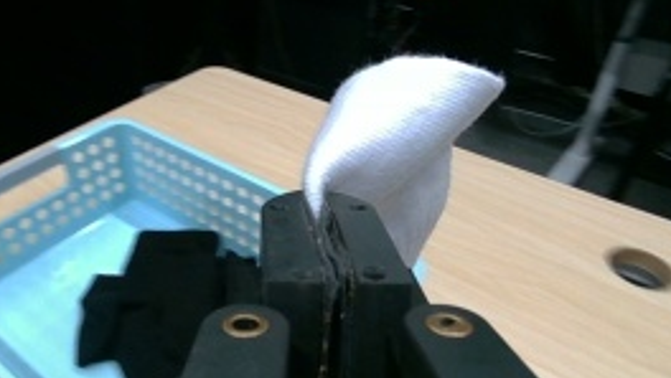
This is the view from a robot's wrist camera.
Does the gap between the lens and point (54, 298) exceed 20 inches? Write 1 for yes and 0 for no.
0
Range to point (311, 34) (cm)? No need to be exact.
164
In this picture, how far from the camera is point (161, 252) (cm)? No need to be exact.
42
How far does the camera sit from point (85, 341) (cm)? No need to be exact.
35
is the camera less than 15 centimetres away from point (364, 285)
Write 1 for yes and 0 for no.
1
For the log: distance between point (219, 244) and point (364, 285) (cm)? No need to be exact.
37
